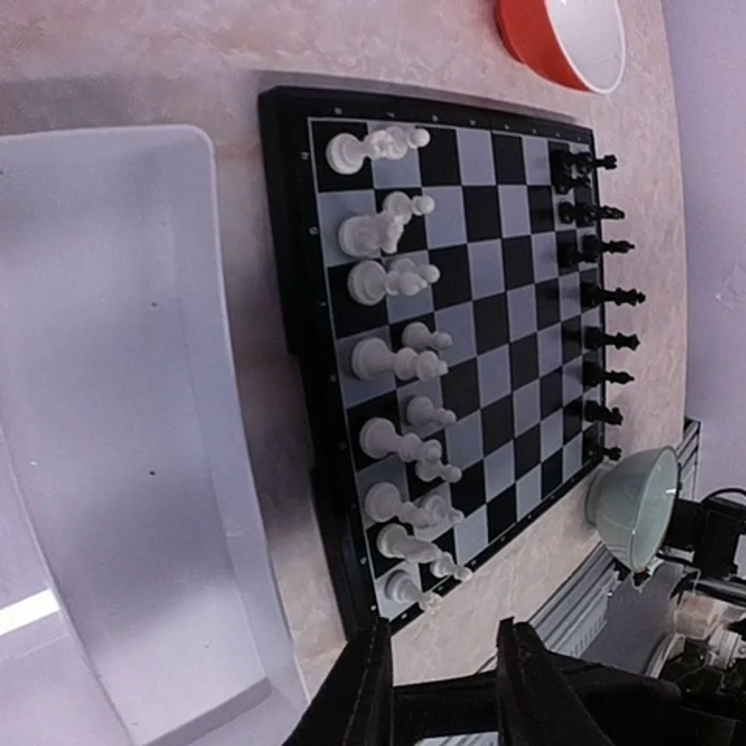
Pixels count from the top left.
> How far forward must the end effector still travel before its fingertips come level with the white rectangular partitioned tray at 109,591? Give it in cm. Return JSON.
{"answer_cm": 6.0}
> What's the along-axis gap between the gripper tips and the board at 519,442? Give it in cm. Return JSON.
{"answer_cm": 23.6}
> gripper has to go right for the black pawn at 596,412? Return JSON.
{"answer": true}
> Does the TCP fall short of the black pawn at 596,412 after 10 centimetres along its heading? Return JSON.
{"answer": true}
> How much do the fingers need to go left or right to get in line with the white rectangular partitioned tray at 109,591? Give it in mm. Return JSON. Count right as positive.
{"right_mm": -129}
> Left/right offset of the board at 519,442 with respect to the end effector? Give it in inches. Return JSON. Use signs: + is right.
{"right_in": 2.1}
